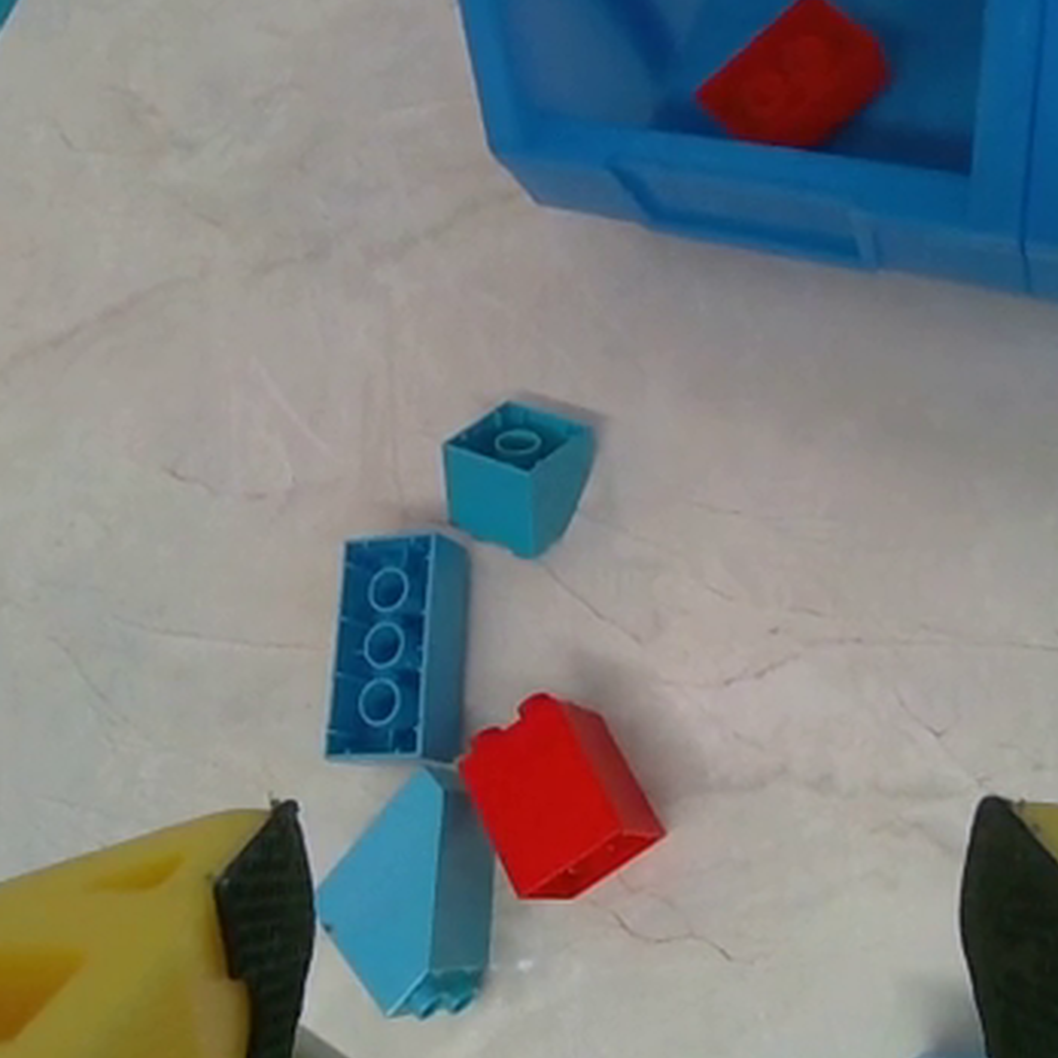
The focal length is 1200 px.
Viewed from the camera, which direction does the long blue brick at (396, 643) move if it trades places with the red block at (557, 791): right or left?
=> right
Imagine looking back at the camera from the far side of the scene. Would the red block at (557, 791) be on your left or right compared to the long blue brick at (396, 643)?
=> left
